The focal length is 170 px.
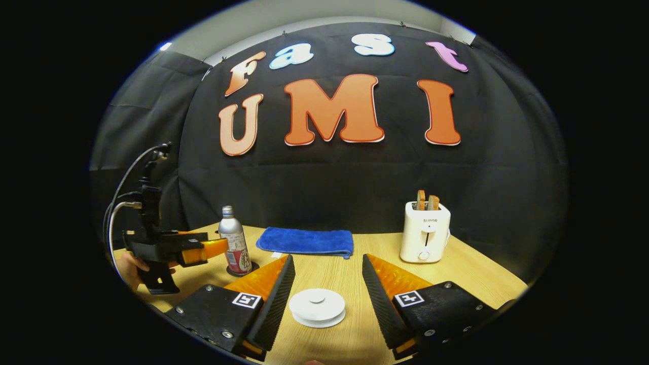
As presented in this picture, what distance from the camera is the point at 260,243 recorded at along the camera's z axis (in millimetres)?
515

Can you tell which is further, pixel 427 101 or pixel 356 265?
pixel 427 101

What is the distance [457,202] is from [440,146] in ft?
0.856

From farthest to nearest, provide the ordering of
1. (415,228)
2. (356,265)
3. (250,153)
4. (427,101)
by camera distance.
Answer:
1. (250,153)
2. (427,101)
3. (356,265)
4. (415,228)

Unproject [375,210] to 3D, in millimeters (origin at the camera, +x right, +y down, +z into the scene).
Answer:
(191, 101, 585)

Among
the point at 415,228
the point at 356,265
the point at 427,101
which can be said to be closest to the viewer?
the point at 415,228

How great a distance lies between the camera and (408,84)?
43.8 cm

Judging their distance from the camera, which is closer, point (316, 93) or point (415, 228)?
point (415, 228)

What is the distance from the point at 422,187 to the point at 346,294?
478 mm

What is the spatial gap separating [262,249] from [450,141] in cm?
80.6

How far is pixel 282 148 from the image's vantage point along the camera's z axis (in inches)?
24.00

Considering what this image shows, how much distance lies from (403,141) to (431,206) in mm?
271

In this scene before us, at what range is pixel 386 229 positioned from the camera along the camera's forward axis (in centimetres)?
59.4

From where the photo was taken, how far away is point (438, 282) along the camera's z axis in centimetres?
23.5

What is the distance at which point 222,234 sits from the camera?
0.970ft

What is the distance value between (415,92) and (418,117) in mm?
123

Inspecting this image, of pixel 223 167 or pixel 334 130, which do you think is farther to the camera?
pixel 223 167

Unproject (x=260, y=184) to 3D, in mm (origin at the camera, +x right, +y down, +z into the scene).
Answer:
(-282, -14, 668)

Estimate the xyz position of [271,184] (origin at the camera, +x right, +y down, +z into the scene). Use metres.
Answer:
(-0.225, -0.011, 0.656)

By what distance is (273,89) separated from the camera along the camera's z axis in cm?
56.1

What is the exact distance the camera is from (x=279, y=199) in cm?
66.4

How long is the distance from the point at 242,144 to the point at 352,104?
50.6 centimetres

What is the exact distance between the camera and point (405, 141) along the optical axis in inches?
19.69
